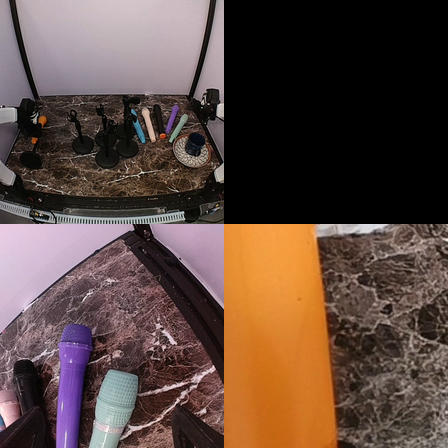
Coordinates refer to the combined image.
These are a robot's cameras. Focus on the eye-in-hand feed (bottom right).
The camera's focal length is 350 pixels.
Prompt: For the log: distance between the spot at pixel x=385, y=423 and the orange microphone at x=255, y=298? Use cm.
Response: approx. 8.1 cm

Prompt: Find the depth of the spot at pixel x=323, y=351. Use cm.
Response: approx. 8.1 cm

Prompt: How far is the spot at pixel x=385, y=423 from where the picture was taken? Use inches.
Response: approx. 5.2 in

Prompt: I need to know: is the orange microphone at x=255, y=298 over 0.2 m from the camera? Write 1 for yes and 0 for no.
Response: 0

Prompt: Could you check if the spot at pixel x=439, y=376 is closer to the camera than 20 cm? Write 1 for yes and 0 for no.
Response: 1

